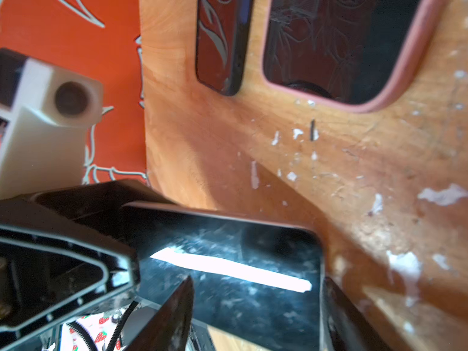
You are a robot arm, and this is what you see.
Right or left: which way to slide the gripper toward the phone @ (345, 46)?
From what I can see, right.
Please give the horizontal and the vertical move that line up the jaws with the pink case @ (371, 105). I need it in cm. No need to be exact.
I'd say 4 centimetres to the right and 8 centimetres up.
If the gripper moves 4.5 centimetres in the direction it points, is it still short of the phone @ (345, 46), or not? Return a boolean.
false
Along the gripper's forward direction, how far do the fingertips have left to the pink case @ (371, 105)? I need it in cm. No need to be exact.
Approx. 1 centimetre.
